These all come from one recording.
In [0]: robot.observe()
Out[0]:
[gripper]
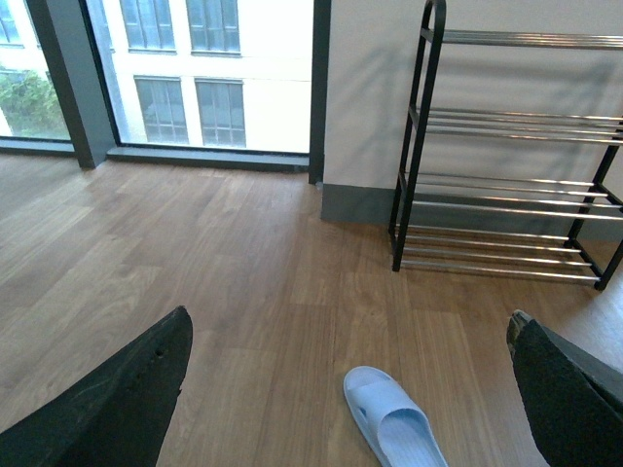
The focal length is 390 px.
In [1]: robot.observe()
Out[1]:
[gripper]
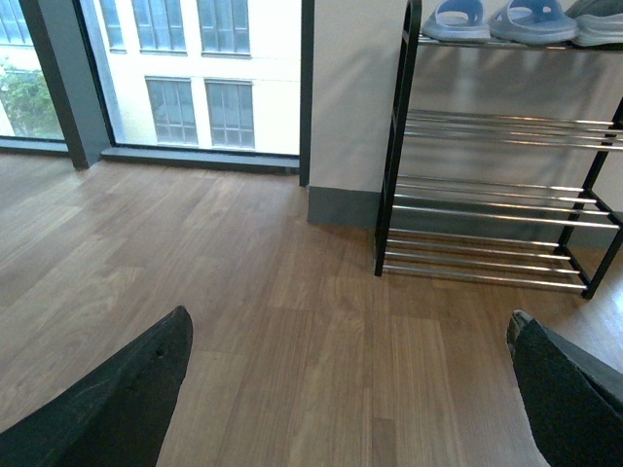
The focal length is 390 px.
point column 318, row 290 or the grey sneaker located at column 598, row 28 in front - The grey sneaker located at column 598, row 28.
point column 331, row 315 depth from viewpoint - 83 centimeters.
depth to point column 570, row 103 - 86 centimeters.
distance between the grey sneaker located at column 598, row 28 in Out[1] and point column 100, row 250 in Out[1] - 119 centimeters.
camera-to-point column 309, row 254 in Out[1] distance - 103 centimeters.
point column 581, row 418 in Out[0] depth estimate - 7 centimeters.
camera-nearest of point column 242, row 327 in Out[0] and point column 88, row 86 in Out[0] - Point column 242, row 327 in Out[0].
